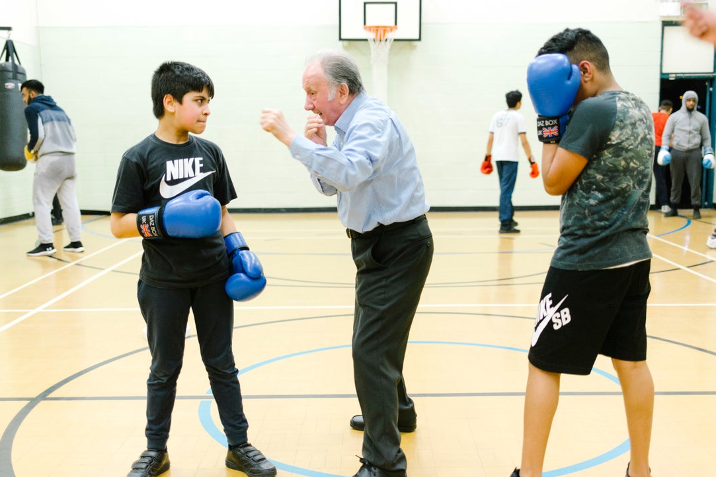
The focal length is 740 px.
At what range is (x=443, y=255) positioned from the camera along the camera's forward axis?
7671mm

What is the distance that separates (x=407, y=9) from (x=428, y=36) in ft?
1.89

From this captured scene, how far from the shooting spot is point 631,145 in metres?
2.25

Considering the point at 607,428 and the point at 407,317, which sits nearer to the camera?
the point at 407,317

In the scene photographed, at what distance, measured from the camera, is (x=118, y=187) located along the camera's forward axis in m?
2.64

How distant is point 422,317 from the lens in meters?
5.08

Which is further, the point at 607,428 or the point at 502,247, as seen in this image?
the point at 502,247

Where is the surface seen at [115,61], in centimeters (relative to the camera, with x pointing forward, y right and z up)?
(1161, -380, 278)

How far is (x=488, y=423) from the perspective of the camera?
3.16m

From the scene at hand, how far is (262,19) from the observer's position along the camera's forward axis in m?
11.6

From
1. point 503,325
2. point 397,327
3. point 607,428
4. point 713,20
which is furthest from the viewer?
point 503,325

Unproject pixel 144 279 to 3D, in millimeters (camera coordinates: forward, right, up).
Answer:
(2716, -786, -151)

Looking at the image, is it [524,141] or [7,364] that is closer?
[7,364]

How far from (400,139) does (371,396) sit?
0.90 meters

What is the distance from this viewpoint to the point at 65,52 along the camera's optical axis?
11.6m

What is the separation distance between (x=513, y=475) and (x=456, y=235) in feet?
22.4

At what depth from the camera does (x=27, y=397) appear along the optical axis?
11.6ft

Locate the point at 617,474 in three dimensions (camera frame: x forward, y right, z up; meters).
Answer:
(2.68, 0.95, -0.87)

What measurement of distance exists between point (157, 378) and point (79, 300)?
331 cm

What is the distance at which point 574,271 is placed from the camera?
2.31m

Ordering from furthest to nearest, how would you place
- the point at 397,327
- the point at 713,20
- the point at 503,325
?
the point at 503,325
the point at 397,327
the point at 713,20

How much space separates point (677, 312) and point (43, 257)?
20.0ft

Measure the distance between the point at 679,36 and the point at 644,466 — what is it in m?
10.6
